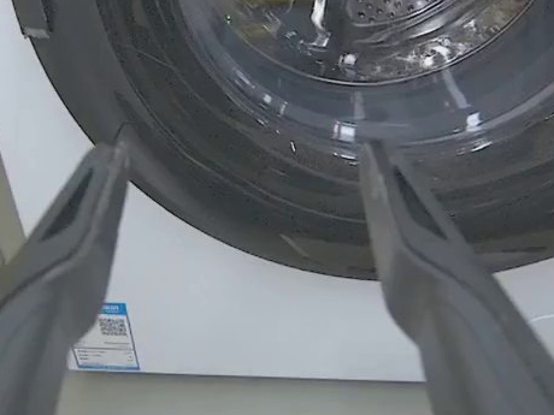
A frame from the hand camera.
Query: From this vantage point, how far off is the point at (290, 178)?
A. 10.3 inches
B. 17.4 inches
Result: B
Query: What's farther from the viewpoint: the point at (514, 143) or the point at (216, 361)?
A. the point at (514, 143)
B. the point at (216, 361)
Result: B
Query: What's the depth of the point at (305, 397) in this frame?
A. 25.9 inches
B. 16.9 inches
Result: A
Query: Estimate the distance between the camera and the point at (205, 187).
A. 73.6 inches
B. 45.4 inches
C. 17.2 inches
D. 28.0 inches
Result: C
